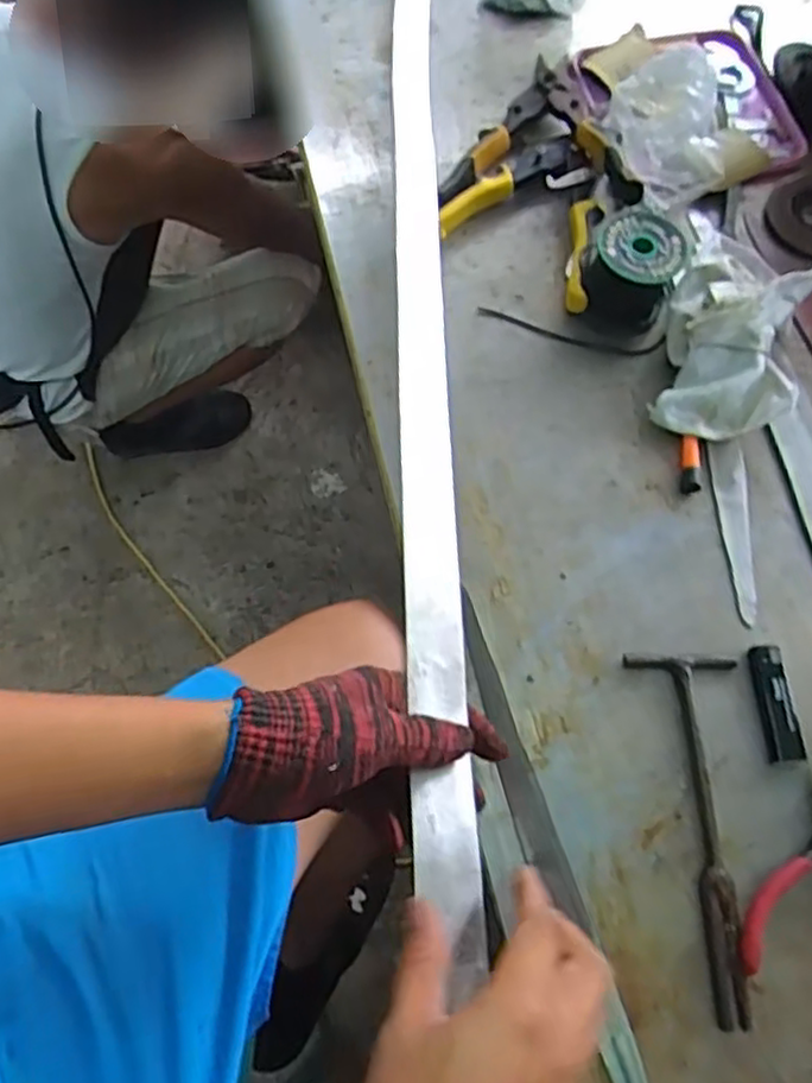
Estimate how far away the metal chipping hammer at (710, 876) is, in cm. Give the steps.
Edge pixels: (706, 656), (720, 1030)
Real size parallel to the image plane ~ 23.7 cm
Apparent size = sqrt((720 - 706)**2 + (1030 - 656)**2) = 374 px
Focal length ~ 780 px
Depth = focal length * real size / apparent size = 780 * 23.7 / 374 = 49.4 cm
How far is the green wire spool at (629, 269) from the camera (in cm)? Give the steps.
Edge pixels: (658, 213), (603, 326)
Real size parallel to the image plane ~ 10.2 cm
Apparent size = sqrt((658 - 603)**2 + (326 - 213)**2) = 126 px
Depth = focal length * real size / apparent size = 780 * 10.2 / 126 = 63.1 cm
